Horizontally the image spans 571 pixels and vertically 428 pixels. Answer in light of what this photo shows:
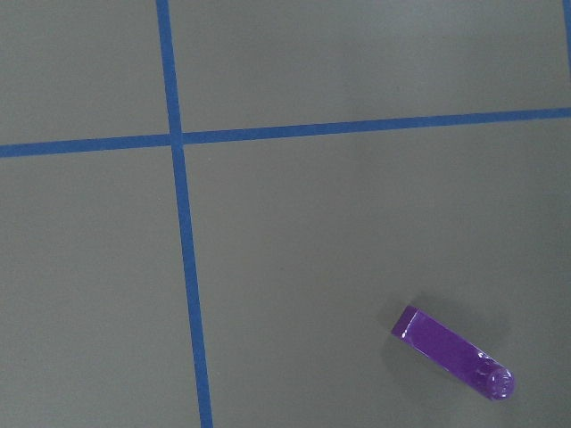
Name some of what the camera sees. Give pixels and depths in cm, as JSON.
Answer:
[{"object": "purple brick", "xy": [453, 354], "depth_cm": 36.3}]

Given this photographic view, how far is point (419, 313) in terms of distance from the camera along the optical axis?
37.0 cm

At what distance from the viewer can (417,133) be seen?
387 mm

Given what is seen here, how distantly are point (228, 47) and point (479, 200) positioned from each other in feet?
0.888

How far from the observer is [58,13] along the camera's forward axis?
0.334 meters

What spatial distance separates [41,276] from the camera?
329 mm

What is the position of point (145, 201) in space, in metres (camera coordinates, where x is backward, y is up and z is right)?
(-0.344, 0.012, -0.116)

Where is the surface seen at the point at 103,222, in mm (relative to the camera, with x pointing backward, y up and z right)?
(-338, -5, -149)

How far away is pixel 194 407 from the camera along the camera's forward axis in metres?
0.349

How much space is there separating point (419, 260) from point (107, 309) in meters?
0.276

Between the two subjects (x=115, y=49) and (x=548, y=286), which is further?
(x=548, y=286)

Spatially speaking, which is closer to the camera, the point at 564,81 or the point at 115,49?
the point at 115,49

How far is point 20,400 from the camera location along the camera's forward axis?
1.068 feet

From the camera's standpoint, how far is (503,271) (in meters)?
0.400

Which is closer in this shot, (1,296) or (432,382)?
(1,296)

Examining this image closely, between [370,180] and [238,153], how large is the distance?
0.399ft

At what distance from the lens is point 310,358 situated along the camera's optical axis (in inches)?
14.43

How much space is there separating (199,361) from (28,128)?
0.768 feet
